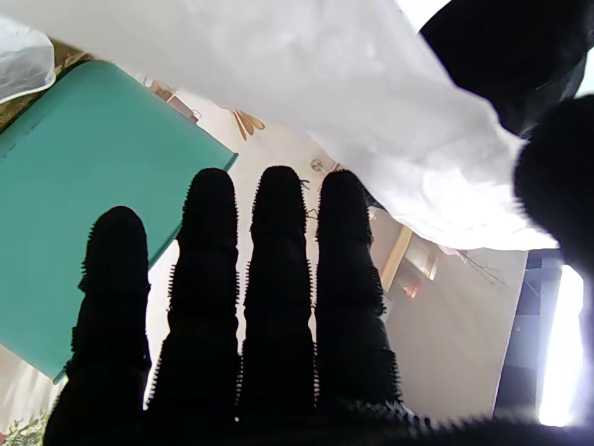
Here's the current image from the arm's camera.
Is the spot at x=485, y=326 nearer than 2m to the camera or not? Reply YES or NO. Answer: YES
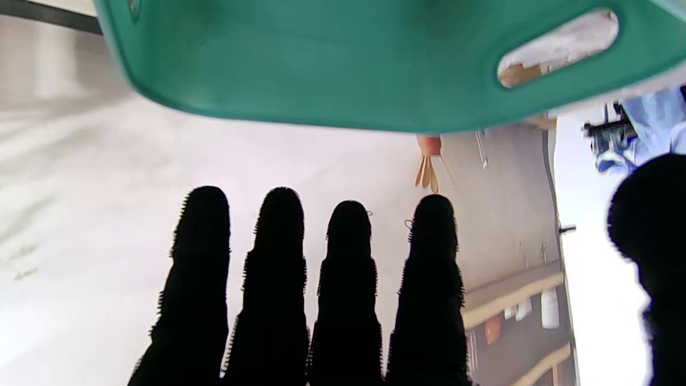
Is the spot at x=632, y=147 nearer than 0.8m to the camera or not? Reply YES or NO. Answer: NO
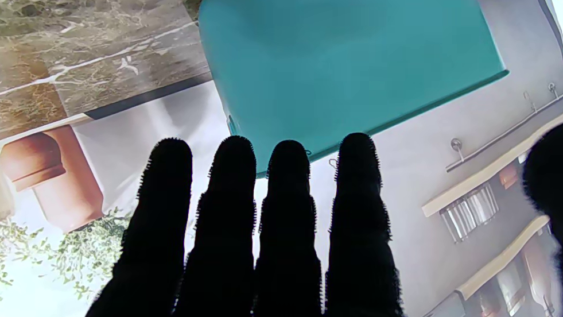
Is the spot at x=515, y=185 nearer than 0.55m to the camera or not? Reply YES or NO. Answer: NO
